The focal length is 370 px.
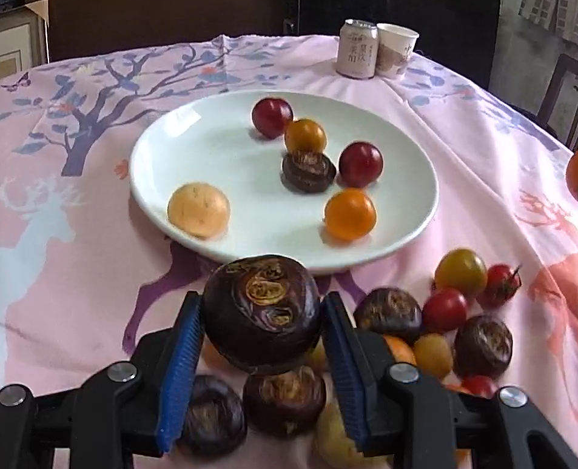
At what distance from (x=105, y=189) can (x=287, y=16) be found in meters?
1.144

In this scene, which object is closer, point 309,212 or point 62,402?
point 62,402

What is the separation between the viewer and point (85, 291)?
0.716 ft

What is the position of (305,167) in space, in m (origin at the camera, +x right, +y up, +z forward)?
(0.014, 0.054, 0.297)

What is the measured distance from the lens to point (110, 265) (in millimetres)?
237

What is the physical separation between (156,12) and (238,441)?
125.8 centimetres

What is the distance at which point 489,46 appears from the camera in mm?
1366

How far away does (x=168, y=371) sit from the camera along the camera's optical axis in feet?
0.254

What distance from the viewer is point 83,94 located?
44.6cm

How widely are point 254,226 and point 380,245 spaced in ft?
0.304

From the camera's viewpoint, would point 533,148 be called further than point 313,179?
Yes

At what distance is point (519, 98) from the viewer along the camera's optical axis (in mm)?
1416

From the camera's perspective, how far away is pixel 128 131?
1.220 ft

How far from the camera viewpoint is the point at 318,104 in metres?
0.389

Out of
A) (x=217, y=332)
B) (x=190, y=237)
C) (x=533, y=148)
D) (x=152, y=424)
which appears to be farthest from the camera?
(x=533, y=148)

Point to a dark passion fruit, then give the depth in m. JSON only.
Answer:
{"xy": [261, 312], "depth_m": 0.107}

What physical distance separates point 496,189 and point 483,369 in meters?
0.220

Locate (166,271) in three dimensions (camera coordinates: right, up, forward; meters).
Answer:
(-0.082, -0.025, 0.241)
